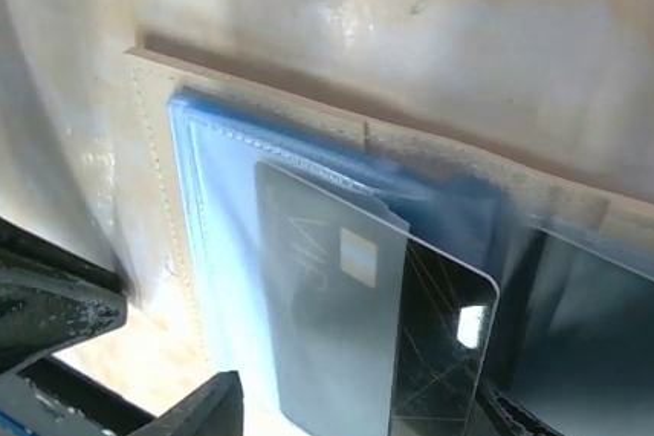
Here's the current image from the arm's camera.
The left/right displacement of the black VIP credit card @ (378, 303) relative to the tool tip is 0.6cm to the right.
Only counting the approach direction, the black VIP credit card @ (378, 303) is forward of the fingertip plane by 0.6cm.
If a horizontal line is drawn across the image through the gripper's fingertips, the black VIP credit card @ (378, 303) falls above it.
